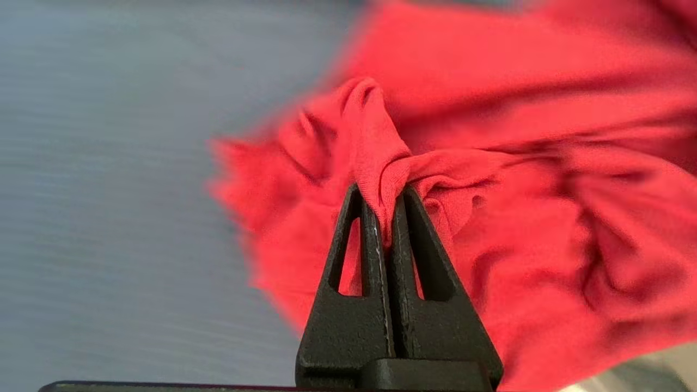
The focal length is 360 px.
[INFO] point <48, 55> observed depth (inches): 10.0
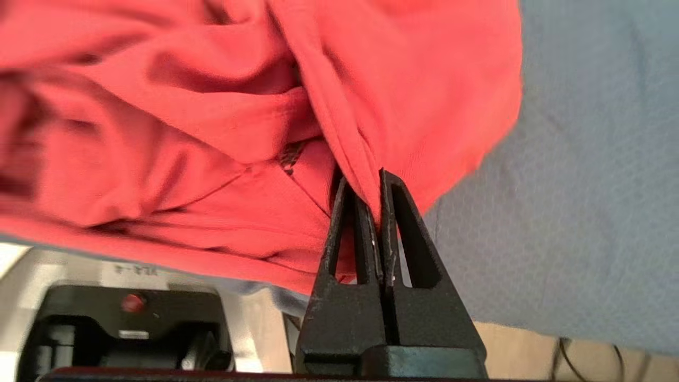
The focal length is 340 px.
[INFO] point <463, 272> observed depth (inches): 9.3
